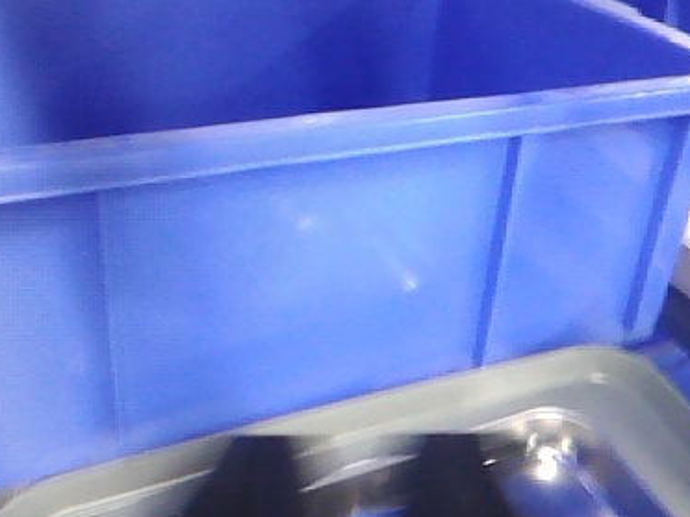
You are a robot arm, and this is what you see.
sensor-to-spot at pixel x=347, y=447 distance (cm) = 43.1
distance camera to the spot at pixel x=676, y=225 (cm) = 49.0
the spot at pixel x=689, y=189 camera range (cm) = 47.9
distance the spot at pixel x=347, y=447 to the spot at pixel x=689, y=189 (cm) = 22.2
